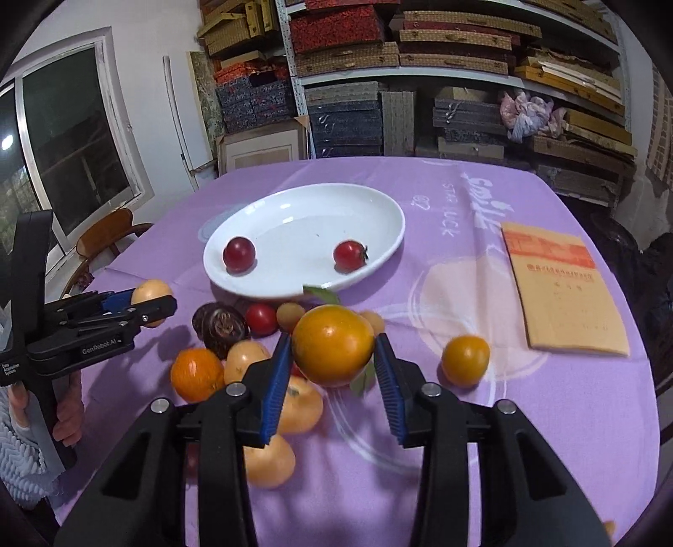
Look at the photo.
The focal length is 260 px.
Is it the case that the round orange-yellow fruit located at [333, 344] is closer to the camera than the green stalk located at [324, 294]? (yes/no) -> Yes
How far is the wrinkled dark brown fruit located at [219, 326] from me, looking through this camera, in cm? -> 21.2 cm
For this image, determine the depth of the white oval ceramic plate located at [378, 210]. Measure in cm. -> 34.3 cm
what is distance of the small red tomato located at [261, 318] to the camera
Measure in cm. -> 22.3 cm
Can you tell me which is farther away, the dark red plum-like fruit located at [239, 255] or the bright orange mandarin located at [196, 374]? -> The dark red plum-like fruit
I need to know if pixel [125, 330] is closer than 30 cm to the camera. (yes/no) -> Yes
